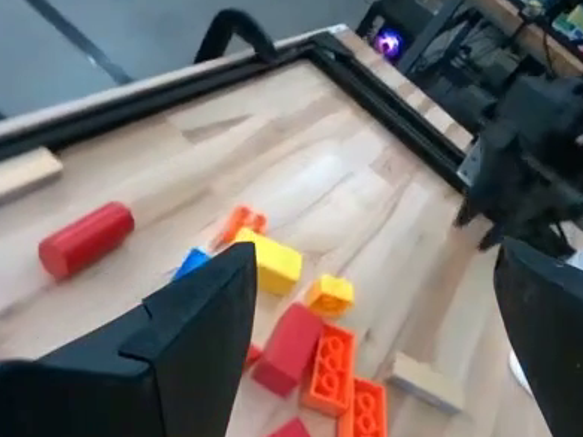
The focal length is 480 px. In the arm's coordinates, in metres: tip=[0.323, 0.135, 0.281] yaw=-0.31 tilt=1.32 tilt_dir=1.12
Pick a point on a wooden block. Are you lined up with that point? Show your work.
Wooden block: at (2, 182)
Where the gripper would land if lowered vertically: below the picture
Gap right in the picture ≈ -0.155 m
Gap up in the picture ≈ 0.200 m
Picture right, in the arm's axes = (cos(yaw), sin(yaw)) = (cos(-0.31), sin(-0.31)) = (0.952, -0.305)
Picture up, in the arm's axes = (-sin(yaw), cos(yaw)) = (0.305, 0.952)
Move = gap right * picture right + gap up * picture up = -0.155 * (0.952, -0.305) + 0.200 * (0.305, 0.952) = (-0.087, 0.238) m
Target = tip + move = (0.323, 0.135) + (-0.087, 0.238) = (0.236, 0.373) m
Length of the move = sqrt((-0.087)^2 + 0.238^2) = 0.253 m
Lined up (within 0.02 m)? 0.253 >= 0.02, so no
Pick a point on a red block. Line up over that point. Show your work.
Red block: at (276, 373)
Where the gripper would land if lowered vertically: below the picture
Gap right in the picture ≈ 0.072 m
Gap up in the picture ≈ 0.122 m
Picture right, in the arm's axes = (cos(yaw), sin(yaw)) = (cos(-0.31), sin(-0.31)) = (0.952, -0.305)
Picture up, in the arm's axes = (-sin(yaw), cos(yaw)) = (0.305, 0.952)
Move = gap right * picture right + gap up * picture up = 0.072 * (0.952, -0.305) + 0.122 * (0.305, 0.952) = (0.106, 0.094) m
Target = tip + move = (0.323, 0.135) + (0.106, 0.094) = (0.429, 0.229) m
Length of the move = sqrt(0.106^2 + 0.094^2) = 0.142 m
Already lined up (within 0.02 m)? 0.142 >= 0.02, so no
